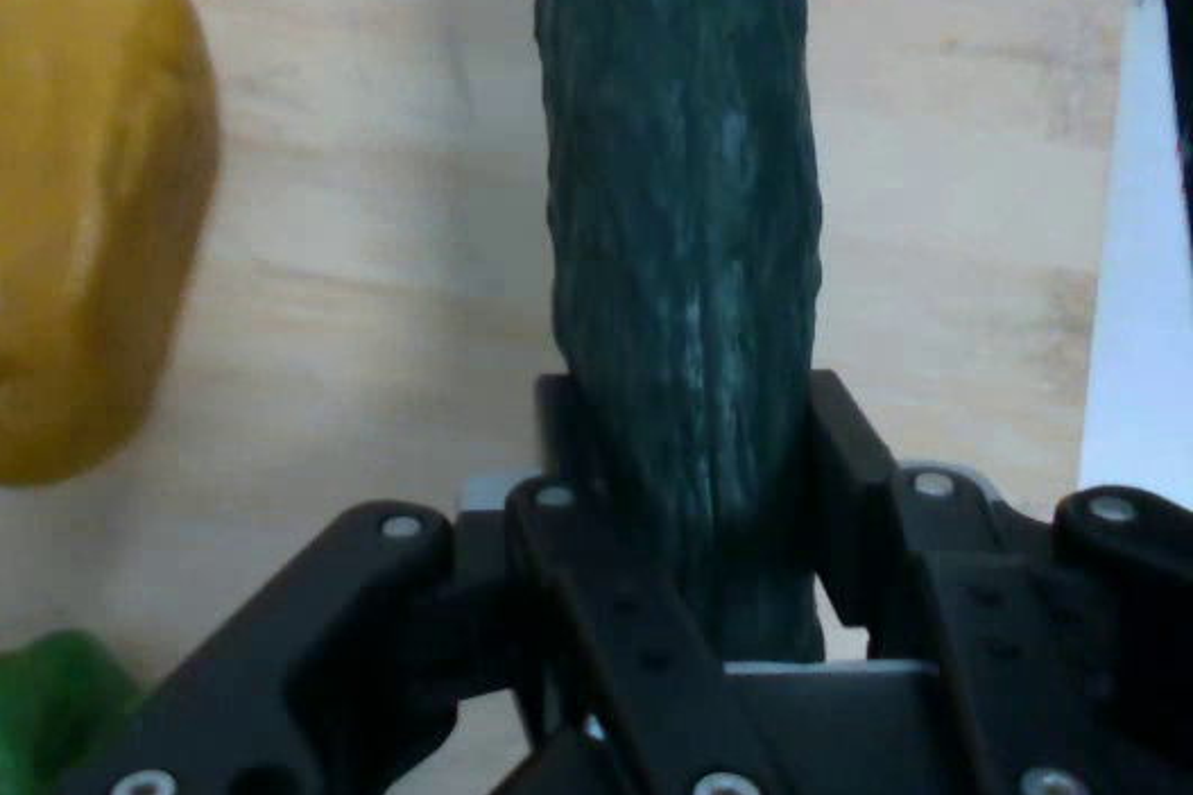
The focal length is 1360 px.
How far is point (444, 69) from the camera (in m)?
0.240
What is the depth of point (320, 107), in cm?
23.8
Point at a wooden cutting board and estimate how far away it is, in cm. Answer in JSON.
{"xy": [356, 343], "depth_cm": 23.2}
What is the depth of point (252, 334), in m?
0.232
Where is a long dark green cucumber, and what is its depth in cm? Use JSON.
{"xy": [671, 161], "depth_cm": 16.9}
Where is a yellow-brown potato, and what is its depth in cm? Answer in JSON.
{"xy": [12, 202], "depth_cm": 19.7}
